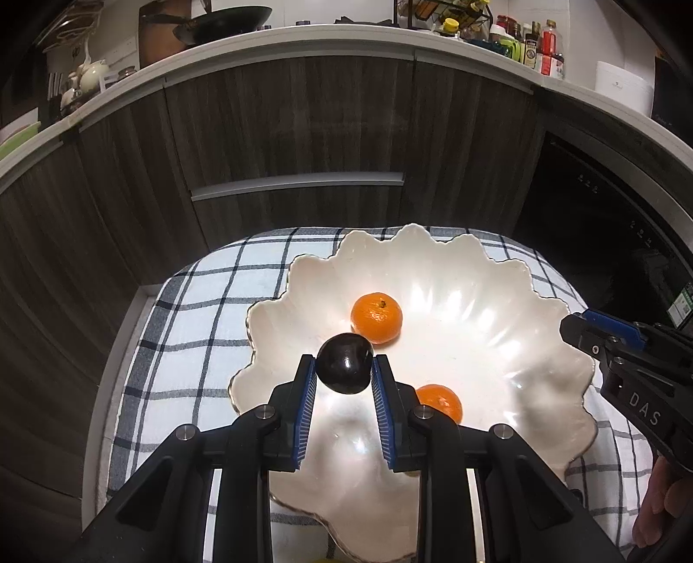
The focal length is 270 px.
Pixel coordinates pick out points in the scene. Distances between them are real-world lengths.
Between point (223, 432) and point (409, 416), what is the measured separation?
0.188ft

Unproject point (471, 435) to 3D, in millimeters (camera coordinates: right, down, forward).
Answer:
(38, 41, 64)

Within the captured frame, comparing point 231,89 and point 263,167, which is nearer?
point 231,89

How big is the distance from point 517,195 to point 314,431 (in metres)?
0.85

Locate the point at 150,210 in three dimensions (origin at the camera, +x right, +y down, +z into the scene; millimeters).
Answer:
(-580, -255, 619)

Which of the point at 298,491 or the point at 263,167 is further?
the point at 263,167

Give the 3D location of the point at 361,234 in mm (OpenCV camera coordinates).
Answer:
(18, -58, 250)

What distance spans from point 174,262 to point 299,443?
0.92 m

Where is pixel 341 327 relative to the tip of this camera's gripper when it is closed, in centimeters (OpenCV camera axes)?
(-0.1, -0.5, 11.3)

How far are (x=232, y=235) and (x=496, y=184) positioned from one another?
80.5 centimetres

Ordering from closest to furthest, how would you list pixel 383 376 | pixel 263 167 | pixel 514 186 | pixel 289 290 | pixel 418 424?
pixel 418 424, pixel 383 376, pixel 289 290, pixel 263 167, pixel 514 186

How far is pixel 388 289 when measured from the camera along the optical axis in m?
0.26

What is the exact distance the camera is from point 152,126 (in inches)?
17.25

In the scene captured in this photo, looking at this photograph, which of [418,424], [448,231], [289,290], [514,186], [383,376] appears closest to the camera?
[418,424]

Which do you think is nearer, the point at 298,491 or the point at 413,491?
the point at 298,491

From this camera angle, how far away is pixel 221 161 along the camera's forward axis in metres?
0.56

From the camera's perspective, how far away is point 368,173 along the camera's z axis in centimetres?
63.2

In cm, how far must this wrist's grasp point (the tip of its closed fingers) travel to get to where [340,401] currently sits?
8.9

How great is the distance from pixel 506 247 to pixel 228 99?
25.10 inches

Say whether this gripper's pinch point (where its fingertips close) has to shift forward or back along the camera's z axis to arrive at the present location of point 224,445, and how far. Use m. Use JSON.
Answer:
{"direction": "back", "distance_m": 0.068}

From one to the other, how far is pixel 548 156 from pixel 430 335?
674mm

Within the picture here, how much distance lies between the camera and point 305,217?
71.2 cm

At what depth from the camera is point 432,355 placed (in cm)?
23.1

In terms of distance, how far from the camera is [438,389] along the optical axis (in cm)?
17.3

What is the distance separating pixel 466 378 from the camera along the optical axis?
21.3 cm

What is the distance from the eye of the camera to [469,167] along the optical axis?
61.4 cm

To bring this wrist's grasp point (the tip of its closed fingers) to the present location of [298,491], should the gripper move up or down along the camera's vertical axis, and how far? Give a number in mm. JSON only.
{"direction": "down", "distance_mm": 75}
